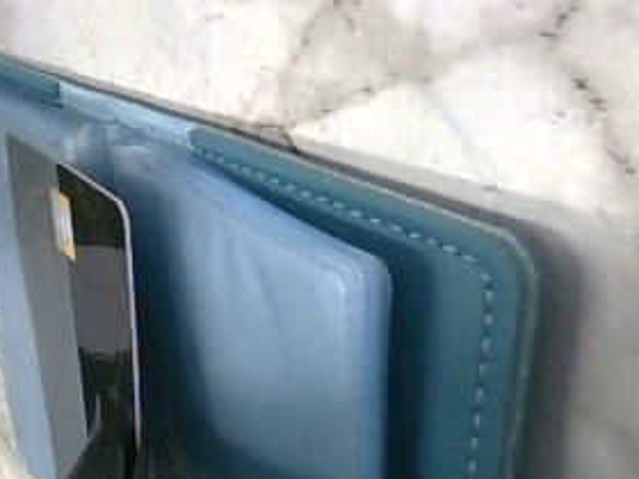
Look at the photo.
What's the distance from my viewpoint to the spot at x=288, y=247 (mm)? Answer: 106 mm
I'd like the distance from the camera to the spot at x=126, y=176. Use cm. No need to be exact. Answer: 14 cm
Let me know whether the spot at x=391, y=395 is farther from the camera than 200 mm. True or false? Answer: false
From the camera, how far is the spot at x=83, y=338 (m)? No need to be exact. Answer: 0.16 m
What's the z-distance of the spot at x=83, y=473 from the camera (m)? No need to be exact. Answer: 0.11 m
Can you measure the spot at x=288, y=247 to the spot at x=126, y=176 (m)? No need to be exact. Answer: 0.04 m
